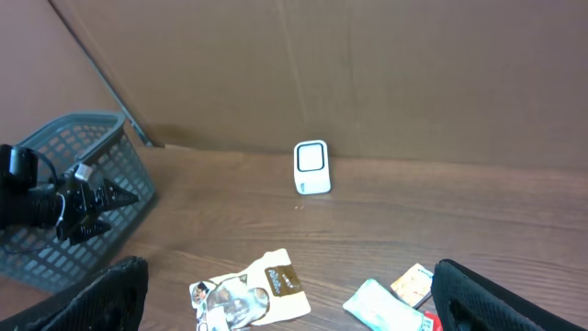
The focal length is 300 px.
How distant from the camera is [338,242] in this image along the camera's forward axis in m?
0.672

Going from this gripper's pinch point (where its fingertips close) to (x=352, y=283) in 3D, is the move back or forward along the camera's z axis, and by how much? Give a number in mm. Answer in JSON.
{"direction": "forward", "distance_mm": 503}

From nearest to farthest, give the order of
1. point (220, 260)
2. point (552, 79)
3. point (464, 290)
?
point (464, 290)
point (552, 79)
point (220, 260)

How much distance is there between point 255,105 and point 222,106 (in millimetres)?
117

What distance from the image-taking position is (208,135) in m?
1.031

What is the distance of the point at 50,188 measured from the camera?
1.685ft

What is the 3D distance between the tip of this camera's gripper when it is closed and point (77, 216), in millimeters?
583

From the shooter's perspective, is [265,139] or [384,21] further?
[265,139]

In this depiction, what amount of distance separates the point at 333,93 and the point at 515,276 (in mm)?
527

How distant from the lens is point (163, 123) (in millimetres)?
1067

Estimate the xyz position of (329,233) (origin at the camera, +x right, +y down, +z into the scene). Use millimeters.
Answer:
(89, 161, 696)

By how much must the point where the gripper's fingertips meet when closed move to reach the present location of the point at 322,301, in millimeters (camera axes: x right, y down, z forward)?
(61, 236, 493)

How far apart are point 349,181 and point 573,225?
45.9 centimetres

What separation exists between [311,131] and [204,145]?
0.436 metres

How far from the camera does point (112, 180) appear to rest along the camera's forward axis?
741mm

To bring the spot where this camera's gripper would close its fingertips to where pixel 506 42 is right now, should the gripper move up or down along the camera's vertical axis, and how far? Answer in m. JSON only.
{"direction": "up", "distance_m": 0.256}

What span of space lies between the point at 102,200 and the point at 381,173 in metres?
0.639

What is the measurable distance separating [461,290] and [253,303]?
0.583 m

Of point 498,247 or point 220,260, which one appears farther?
point 220,260

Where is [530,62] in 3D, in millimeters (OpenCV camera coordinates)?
(443, -189, 546)

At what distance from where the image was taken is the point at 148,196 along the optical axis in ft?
2.832

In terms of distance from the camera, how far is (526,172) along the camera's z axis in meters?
0.687

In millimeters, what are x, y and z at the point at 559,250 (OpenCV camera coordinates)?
(502, 161, 551)

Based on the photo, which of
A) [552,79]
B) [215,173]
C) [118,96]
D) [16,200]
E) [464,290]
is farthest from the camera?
[118,96]

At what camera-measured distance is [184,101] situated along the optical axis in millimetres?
950

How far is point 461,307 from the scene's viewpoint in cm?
7.9

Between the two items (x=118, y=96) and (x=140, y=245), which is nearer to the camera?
(x=140, y=245)
